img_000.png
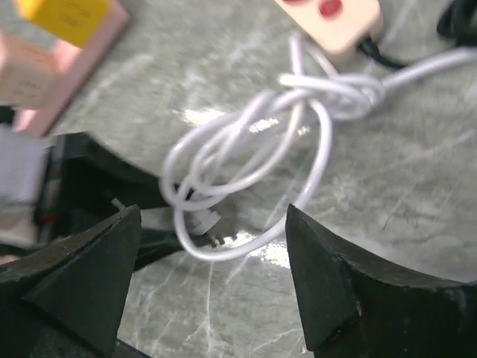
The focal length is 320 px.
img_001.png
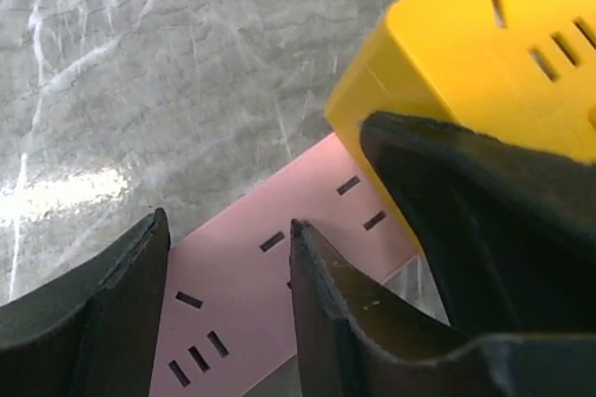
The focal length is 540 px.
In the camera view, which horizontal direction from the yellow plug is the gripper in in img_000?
right

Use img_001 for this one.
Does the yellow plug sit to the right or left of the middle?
right

